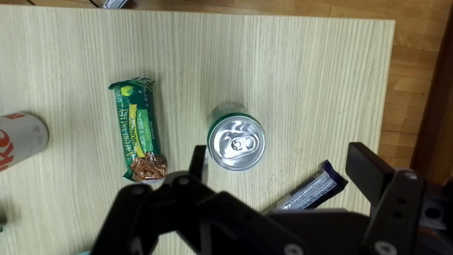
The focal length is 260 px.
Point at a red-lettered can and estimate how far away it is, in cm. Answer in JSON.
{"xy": [24, 134], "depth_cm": 28.5}
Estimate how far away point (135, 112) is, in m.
0.304
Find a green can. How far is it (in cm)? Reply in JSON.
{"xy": [236, 136], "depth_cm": 23.3}
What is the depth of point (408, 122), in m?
1.005
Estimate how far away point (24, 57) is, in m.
0.308
